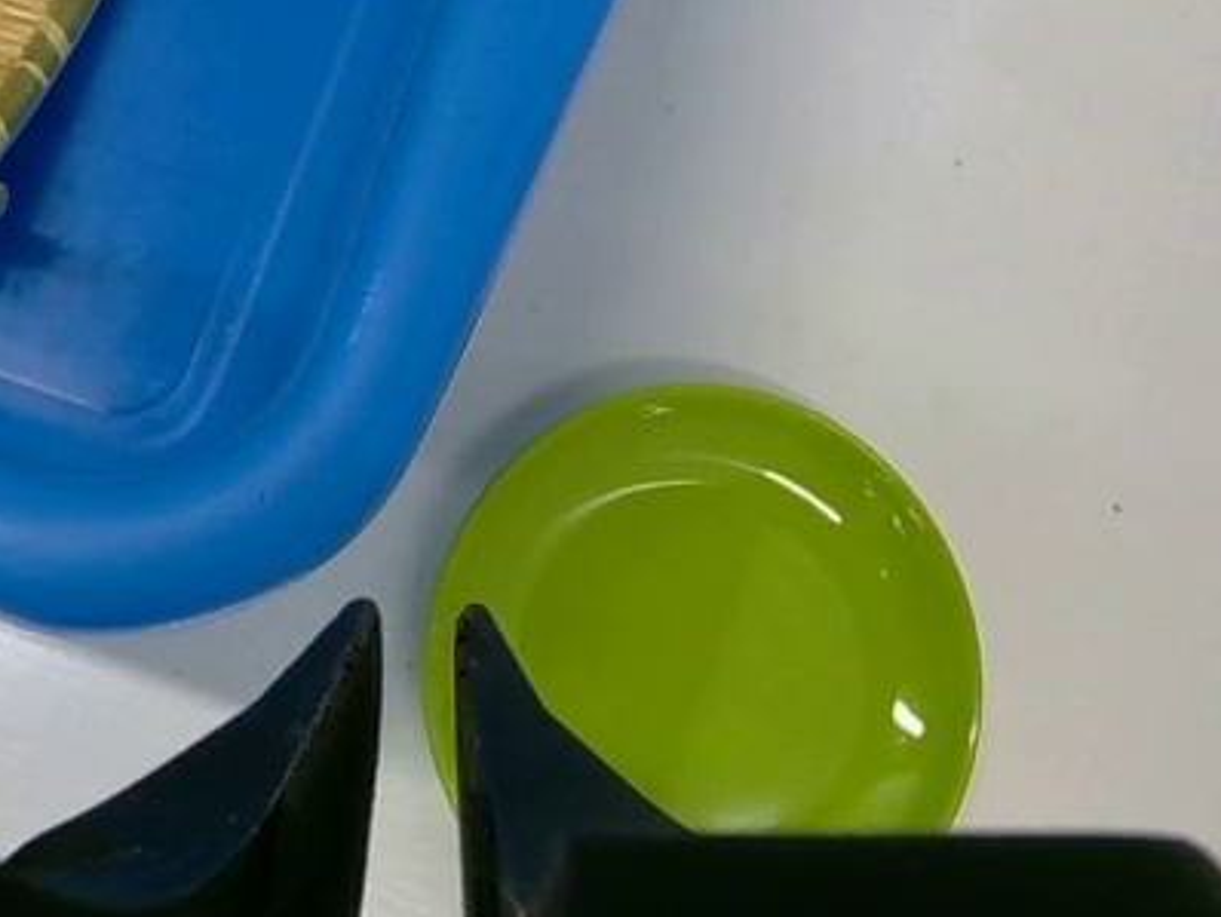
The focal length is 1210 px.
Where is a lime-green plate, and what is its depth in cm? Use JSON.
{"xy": [719, 584], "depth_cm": 32.6}
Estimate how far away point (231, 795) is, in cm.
8.7
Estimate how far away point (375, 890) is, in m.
0.302
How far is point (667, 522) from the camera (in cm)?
32.6
